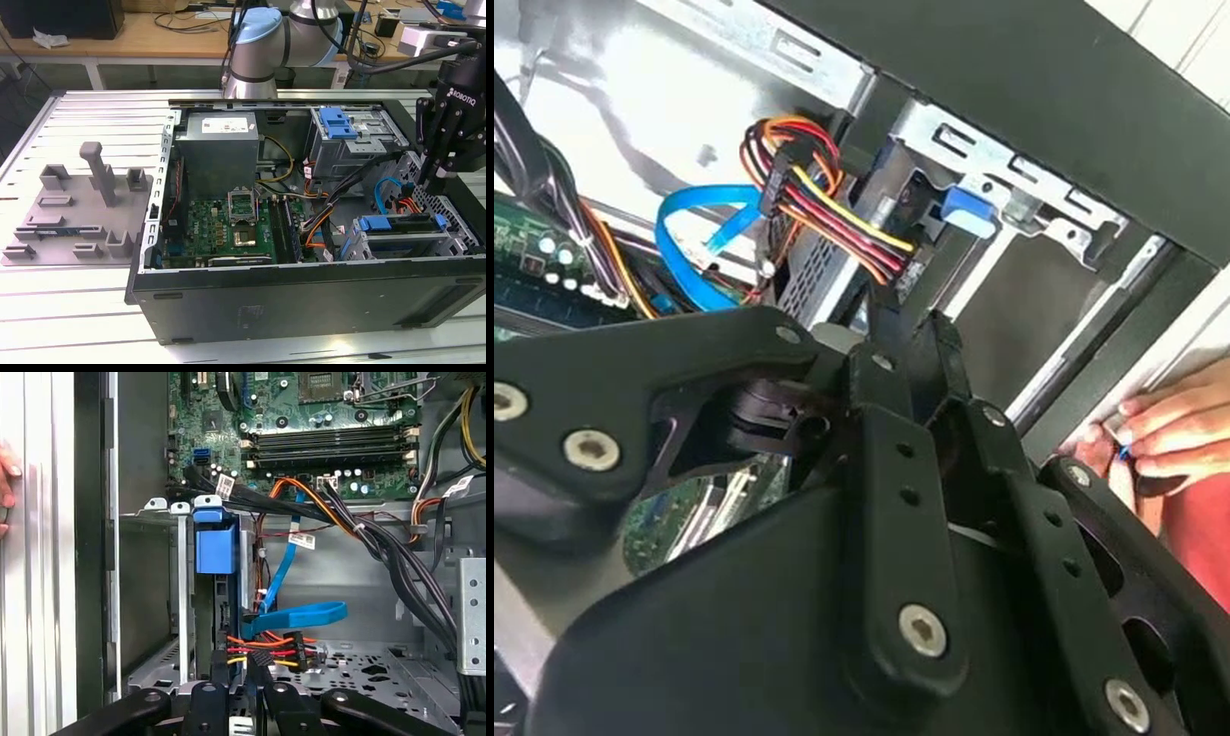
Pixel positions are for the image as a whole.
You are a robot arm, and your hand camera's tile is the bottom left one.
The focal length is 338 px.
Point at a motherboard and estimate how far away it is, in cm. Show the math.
Pixel: (320, 396)
Edges: (169, 414), (418, 414)
Apparent size = 418 - 169 = 249 px
Actual size ≈ 24.7 cm
Depth = focal length · actual size / apparent size = 338 · 24.7 / 249 = 33.5 cm
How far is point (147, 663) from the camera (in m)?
0.261
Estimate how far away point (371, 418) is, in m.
0.322
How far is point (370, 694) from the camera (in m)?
0.244
